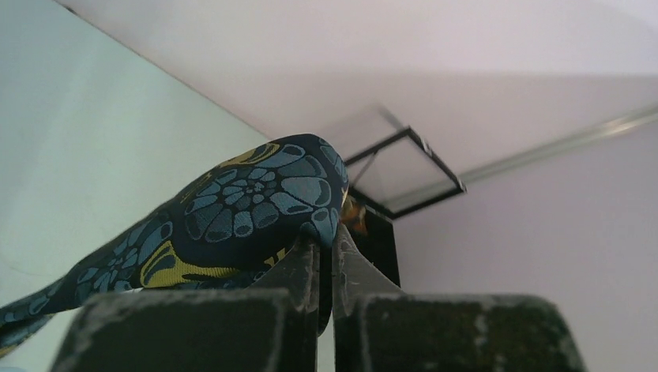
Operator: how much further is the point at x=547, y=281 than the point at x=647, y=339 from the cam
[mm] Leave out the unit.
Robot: 137
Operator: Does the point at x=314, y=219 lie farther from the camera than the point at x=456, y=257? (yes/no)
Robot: no
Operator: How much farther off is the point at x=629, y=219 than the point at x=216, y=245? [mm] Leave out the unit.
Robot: 634
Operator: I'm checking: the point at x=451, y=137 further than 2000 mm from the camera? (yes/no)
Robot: no
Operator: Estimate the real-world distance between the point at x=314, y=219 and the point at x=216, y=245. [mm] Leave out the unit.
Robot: 35
